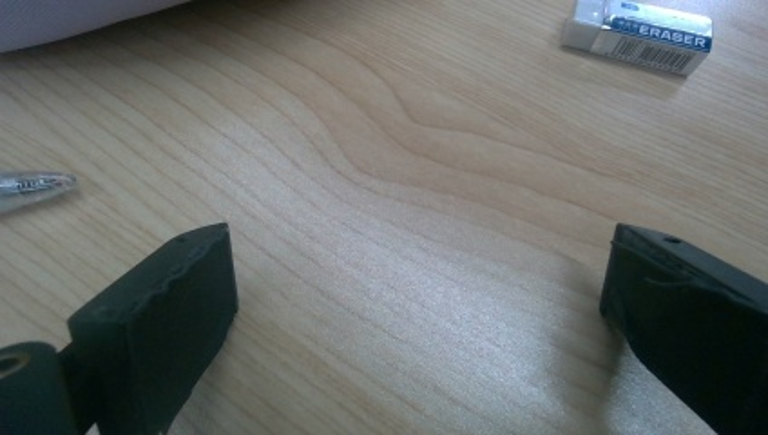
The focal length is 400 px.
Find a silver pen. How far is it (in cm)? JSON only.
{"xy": [28, 187], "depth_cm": 10.5}
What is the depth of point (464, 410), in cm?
8.7
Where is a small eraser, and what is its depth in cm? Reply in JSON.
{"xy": [654, 37], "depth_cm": 12.6}
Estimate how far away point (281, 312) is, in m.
0.097
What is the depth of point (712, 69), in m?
0.134
